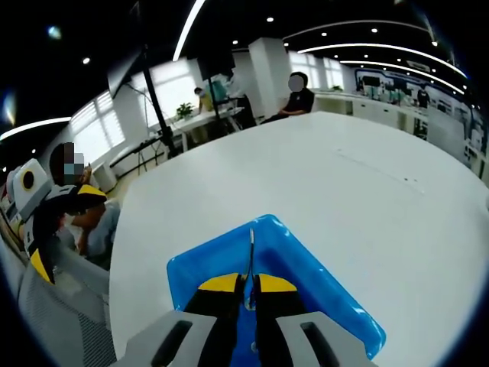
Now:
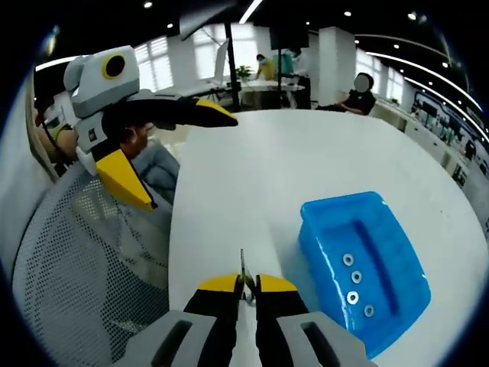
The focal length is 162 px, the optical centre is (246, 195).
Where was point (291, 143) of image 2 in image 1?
[208, 179]
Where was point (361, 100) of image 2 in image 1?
[300, 100]
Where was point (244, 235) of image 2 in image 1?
[155, 291]
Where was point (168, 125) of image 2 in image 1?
[75, 212]
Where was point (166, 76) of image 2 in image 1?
[116, 131]
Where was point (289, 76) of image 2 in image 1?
[225, 101]
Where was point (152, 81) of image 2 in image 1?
[105, 139]
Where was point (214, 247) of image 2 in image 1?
[136, 304]
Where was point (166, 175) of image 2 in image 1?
hidden
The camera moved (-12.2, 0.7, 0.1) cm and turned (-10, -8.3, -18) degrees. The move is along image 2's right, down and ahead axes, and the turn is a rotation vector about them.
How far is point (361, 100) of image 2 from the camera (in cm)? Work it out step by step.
Same point in image 1: (300, 100)
Lens distortion: too large to triangulate
Estimated depth ≈ 125.4 cm
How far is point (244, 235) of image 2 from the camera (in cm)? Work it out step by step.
Same point in image 1: (155, 291)
Lens distortion: too large to triangulate
Estimated depth ≈ 19.7 cm
